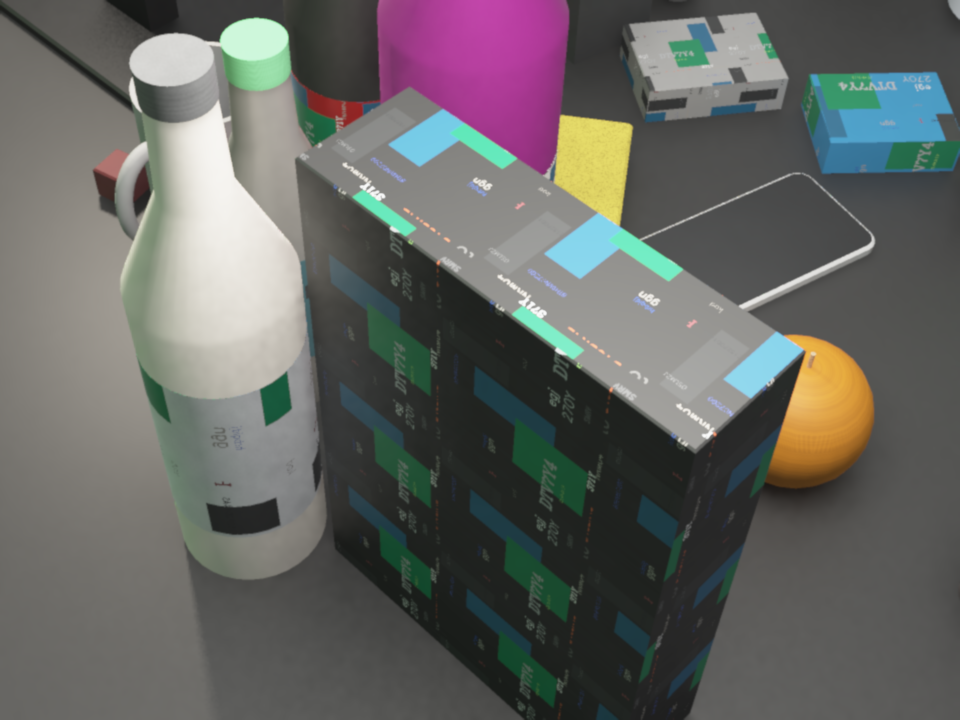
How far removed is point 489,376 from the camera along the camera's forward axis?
19.72 inches

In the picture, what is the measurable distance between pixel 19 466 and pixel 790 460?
0.409 metres

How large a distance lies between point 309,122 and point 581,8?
279mm

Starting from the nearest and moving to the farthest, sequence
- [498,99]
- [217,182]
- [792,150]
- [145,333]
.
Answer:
1. [217,182]
2. [145,333]
3. [498,99]
4. [792,150]

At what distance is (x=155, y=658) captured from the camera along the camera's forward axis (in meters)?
0.682

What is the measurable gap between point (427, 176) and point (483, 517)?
147 millimetres

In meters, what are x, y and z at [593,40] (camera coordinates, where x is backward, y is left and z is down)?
(-0.976, -0.079, -0.224)

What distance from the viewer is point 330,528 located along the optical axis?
2.403 feet

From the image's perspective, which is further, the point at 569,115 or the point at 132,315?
the point at 569,115

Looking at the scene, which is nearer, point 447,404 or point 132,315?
point 447,404

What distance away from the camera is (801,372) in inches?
27.98

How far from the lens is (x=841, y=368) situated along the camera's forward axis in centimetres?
71.6

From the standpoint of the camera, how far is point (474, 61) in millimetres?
608

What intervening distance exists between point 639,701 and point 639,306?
18.9cm

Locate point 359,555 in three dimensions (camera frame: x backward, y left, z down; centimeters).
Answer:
(-70.3, 6.1, 9.9)

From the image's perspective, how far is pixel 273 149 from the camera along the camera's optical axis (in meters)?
0.654

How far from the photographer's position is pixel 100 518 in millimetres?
733

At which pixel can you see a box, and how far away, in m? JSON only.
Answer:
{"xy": [702, 67], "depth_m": 0.939}
